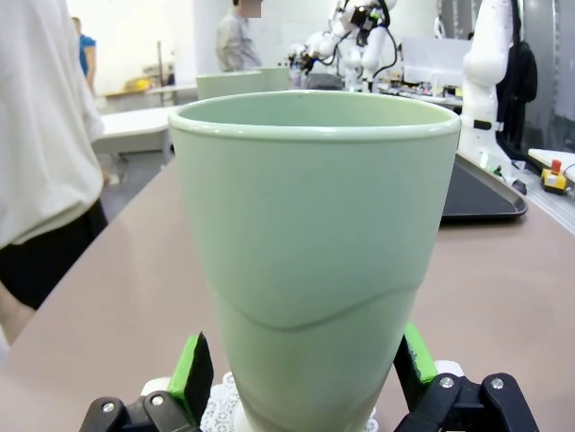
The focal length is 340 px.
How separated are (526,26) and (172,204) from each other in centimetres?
416.8

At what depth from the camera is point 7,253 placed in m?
0.40

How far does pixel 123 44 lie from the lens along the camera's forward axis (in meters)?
4.18

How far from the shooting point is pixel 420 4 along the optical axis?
13.639ft

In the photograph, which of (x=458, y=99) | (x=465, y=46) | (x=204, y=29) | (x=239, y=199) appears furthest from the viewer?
(x=204, y=29)

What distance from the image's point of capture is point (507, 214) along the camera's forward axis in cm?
36.2

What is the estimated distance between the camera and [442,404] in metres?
0.08

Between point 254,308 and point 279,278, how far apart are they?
0.01 m

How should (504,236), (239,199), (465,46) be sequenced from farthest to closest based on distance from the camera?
(465,46), (504,236), (239,199)

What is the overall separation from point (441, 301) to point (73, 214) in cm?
53.6

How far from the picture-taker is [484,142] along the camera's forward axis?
2.783ft

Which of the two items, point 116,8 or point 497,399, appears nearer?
point 497,399

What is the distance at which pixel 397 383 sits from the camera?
187 mm

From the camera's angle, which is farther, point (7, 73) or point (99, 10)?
point (99, 10)

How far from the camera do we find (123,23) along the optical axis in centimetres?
402.9

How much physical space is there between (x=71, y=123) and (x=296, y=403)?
0.61 m

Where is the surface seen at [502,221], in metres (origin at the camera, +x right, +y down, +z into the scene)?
(0.274, 0.006, 0.377)

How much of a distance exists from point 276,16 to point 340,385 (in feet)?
17.55

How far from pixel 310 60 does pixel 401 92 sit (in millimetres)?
752

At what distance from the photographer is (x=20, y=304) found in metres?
0.41

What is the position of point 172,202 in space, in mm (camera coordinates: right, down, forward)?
(-157, -19, 450)

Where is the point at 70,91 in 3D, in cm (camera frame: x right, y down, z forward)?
(-40.0, -23.2, 51.6)

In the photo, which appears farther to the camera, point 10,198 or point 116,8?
point 116,8
